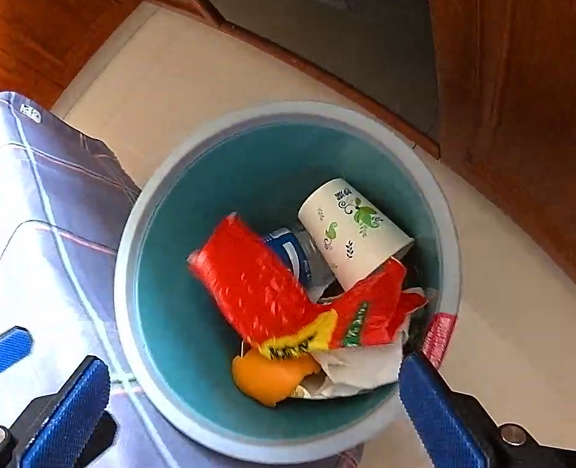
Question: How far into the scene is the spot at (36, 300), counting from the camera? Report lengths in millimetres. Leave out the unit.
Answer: 218

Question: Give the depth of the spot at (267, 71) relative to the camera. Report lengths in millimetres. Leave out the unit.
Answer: 777

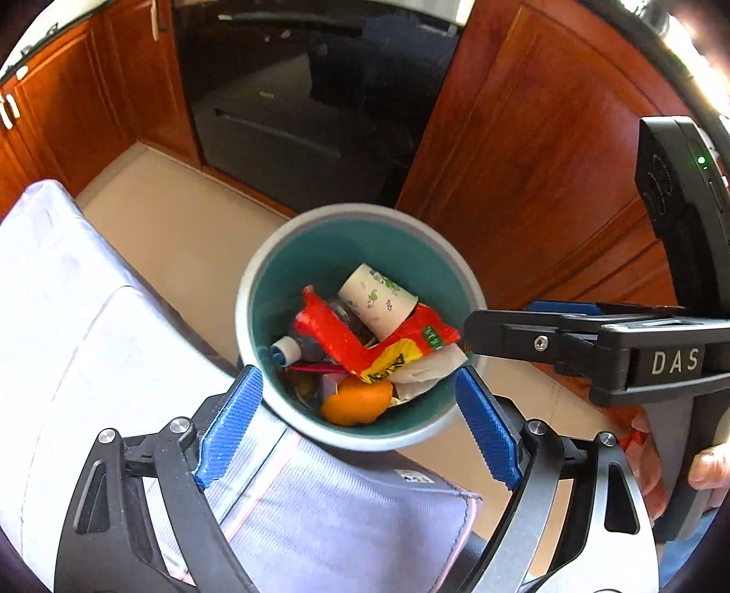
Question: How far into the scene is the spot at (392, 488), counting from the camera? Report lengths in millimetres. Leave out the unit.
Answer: 146

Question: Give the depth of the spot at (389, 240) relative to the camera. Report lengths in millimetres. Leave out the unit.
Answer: 302

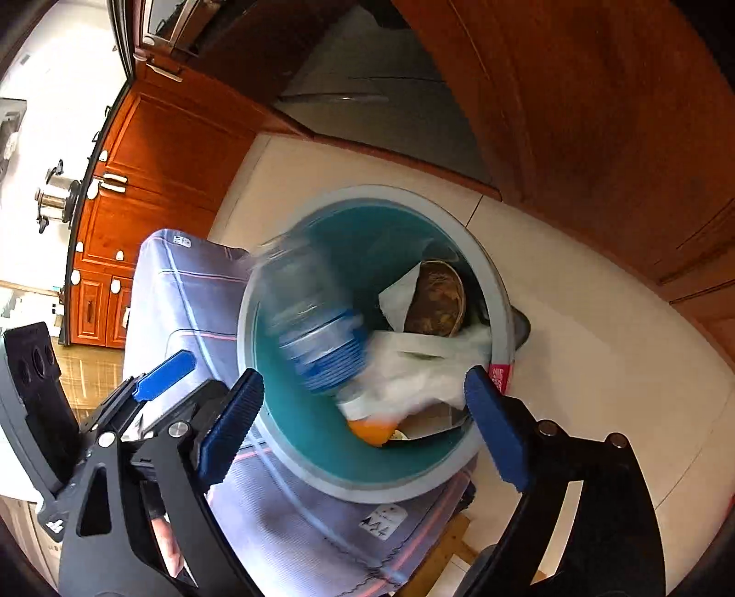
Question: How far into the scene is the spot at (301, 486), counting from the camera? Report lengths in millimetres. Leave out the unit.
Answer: 194

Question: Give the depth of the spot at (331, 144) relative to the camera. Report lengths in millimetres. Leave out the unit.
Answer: 726

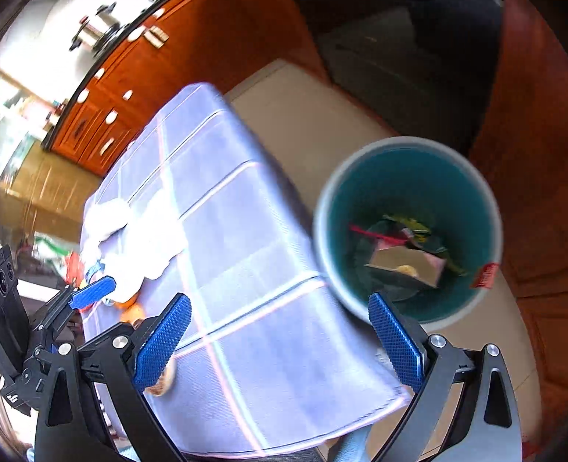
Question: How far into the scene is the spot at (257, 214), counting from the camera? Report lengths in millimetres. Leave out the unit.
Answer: 236

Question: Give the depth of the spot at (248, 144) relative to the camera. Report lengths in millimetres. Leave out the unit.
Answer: 295

